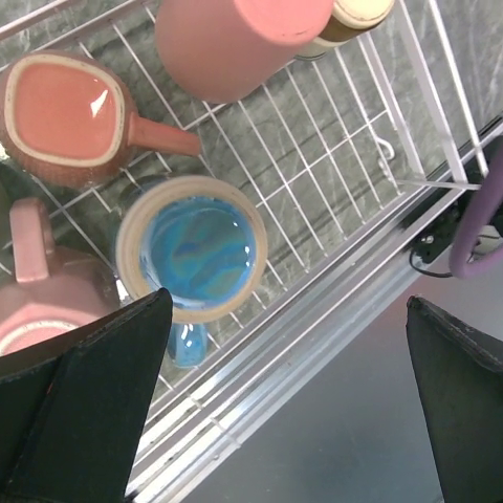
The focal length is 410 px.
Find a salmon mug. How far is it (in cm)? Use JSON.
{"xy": [67, 121], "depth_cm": 19.4}
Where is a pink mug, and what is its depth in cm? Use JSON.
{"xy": [62, 288], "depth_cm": 21.8}
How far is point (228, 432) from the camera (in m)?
0.43
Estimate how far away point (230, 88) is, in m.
0.29
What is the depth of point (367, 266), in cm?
48.0
